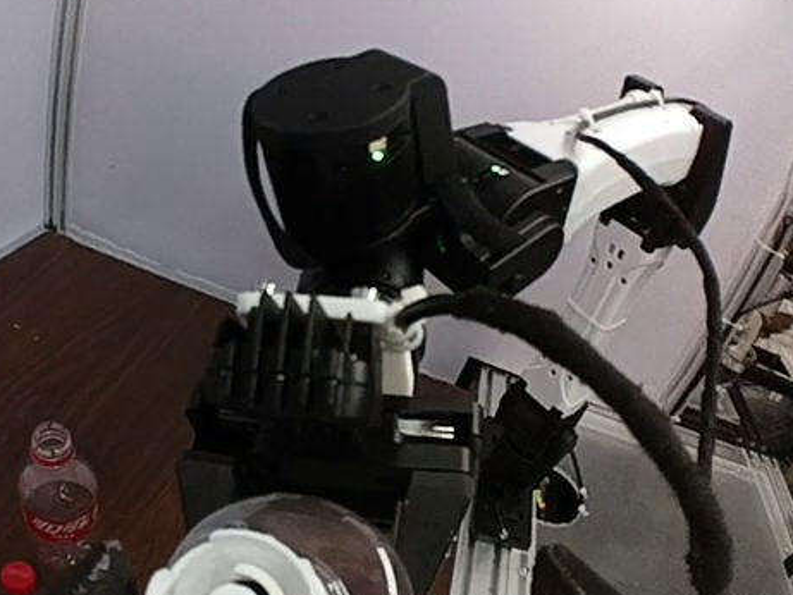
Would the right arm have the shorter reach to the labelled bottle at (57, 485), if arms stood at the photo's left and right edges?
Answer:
no
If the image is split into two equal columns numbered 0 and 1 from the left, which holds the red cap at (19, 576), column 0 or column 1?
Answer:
column 0
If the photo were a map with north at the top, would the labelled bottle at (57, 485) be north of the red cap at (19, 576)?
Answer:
yes
